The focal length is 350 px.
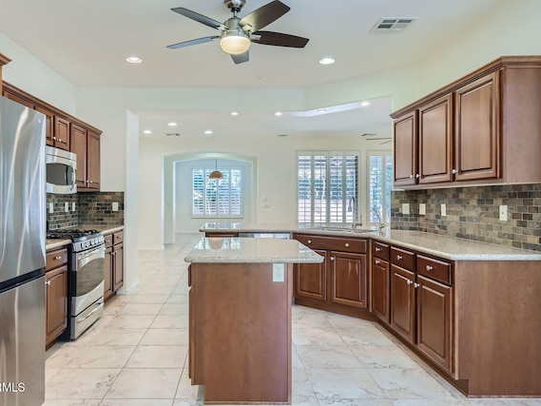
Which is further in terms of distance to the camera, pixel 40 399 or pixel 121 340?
pixel 121 340

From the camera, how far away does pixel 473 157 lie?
246 cm

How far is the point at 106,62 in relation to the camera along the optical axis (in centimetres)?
362

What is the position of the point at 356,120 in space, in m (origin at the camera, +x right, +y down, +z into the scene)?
(1.53, -1.48, 6.26)

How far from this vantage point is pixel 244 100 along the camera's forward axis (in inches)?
179

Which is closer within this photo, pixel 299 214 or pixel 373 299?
pixel 373 299

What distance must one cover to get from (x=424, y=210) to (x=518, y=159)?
4.80ft

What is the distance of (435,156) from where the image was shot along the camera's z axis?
2881 mm

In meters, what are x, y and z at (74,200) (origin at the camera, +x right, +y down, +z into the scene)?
(-2.54, -0.04, 4.41)

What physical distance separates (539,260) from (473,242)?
1.96 feet

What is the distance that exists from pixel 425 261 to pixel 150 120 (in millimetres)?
5109

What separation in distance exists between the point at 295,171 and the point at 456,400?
622cm

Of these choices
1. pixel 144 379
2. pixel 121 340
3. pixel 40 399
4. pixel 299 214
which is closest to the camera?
pixel 40 399

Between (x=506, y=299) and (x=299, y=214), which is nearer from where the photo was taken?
(x=506, y=299)

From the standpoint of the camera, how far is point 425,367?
104 inches

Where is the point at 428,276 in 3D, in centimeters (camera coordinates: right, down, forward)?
(113, 52, 252)

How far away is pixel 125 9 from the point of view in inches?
103

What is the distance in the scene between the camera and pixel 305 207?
8156 mm

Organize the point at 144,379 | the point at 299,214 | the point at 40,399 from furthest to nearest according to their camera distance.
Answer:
the point at 299,214 → the point at 144,379 → the point at 40,399

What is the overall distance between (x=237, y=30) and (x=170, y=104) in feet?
7.75

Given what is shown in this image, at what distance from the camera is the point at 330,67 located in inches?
152

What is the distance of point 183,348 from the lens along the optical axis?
2902 mm

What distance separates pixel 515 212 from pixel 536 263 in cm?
42
